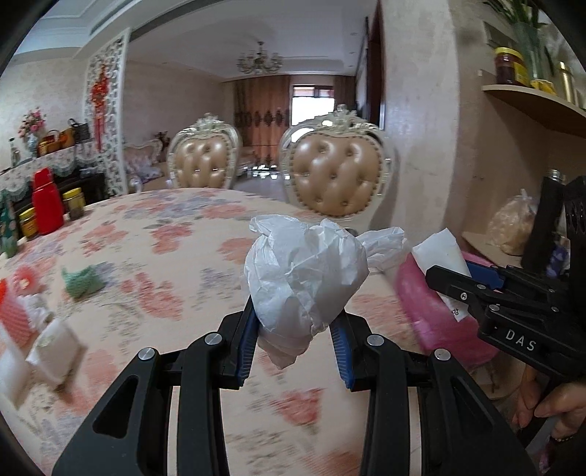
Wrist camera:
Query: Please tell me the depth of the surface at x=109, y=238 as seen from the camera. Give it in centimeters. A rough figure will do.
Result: 42 cm
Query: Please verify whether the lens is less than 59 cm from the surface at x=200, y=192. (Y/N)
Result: N
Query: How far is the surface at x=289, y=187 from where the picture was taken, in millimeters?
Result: 1054 mm
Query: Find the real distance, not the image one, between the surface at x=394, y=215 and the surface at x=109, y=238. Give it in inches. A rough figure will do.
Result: 42 in
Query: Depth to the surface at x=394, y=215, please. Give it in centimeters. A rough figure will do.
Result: 97 cm
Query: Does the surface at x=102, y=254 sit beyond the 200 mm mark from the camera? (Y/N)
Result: Y
